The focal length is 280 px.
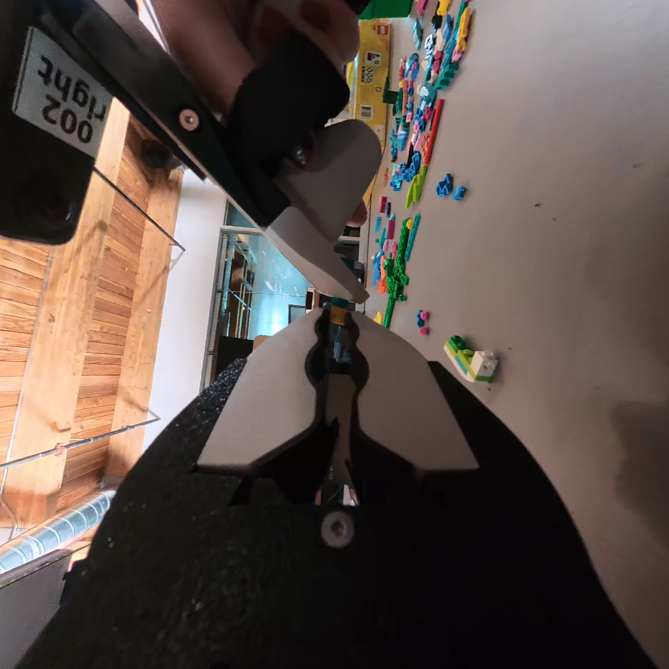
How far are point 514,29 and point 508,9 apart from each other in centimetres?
2.0

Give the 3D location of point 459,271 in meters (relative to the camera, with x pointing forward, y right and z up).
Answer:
(0.186, 0.083, 0.042)

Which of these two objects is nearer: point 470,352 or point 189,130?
point 189,130

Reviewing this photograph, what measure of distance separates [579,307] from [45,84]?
0.212m

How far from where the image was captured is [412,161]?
0.319 meters

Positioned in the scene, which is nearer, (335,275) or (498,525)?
(498,525)

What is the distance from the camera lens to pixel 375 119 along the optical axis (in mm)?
504

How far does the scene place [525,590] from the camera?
43 millimetres

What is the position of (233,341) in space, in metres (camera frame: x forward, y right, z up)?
(1.722, -0.619, -0.042)

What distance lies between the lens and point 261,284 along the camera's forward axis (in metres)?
4.241

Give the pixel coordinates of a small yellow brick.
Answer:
[339,315]

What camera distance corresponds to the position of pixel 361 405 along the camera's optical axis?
7.8cm

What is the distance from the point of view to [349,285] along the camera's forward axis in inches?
4.92

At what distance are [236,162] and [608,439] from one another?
147 millimetres

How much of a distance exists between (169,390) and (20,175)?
4.372m

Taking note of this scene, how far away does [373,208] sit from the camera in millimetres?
588

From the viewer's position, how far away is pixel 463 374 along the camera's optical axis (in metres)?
0.154

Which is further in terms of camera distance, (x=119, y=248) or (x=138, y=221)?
(x=138, y=221)
